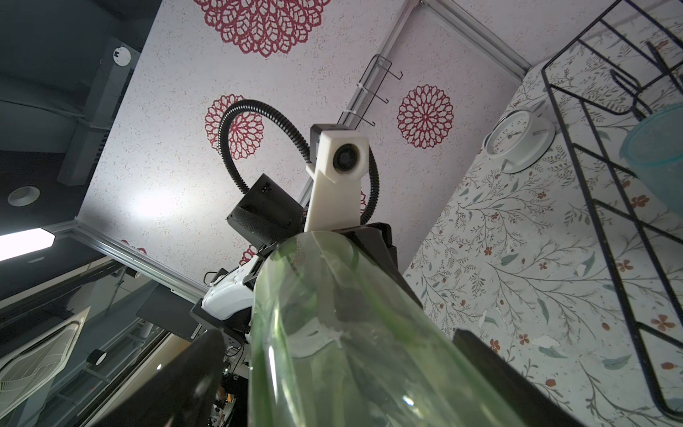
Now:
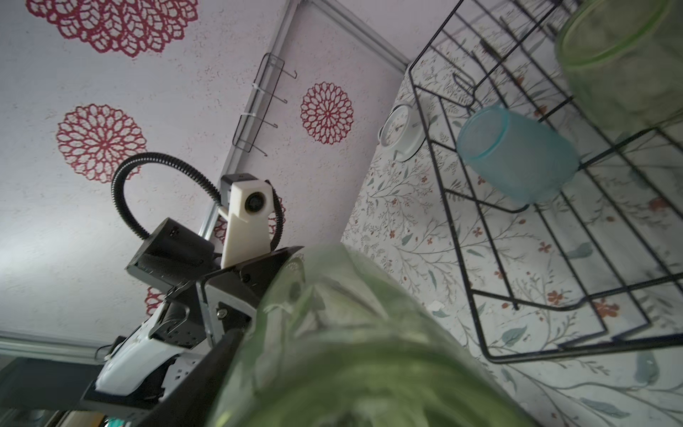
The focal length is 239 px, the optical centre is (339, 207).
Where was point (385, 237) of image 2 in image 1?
[478, 253]
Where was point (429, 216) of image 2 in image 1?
[545, 237]
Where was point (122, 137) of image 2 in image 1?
[247, 122]
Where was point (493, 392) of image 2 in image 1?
on the gripper
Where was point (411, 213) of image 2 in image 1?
[517, 231]
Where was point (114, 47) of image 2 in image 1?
[254, 49]
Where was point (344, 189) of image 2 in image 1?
[430, 197]
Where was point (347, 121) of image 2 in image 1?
[445, 127]
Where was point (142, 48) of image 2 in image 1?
[274, 50]
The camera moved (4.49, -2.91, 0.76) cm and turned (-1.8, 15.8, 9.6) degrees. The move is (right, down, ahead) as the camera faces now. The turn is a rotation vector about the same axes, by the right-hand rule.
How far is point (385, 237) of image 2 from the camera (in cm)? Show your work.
Same point in image 1: (478, 253)
Lens distortion: small
With the camera's turn undone = (478, 253) rotated by (1.8, -15.8, -9.6) degrees = (404, 225)
Disparity in x = 404 − 385 = 19 px
Pixels from centre = 404 − 339 = 65 px
Depth = (focal length × move right − pixels from centre × move ahead) / disparity = (239 × 4.49 − 65 × 0.76) / 19 = (1073.11 − 49.4) / 19 = 1023.71 / 19 = 53.9 cm
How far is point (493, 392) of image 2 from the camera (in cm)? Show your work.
Same point in image 1: it moves with the camera, so can't triangulate
Estimated depth ≈ 6.3 cm
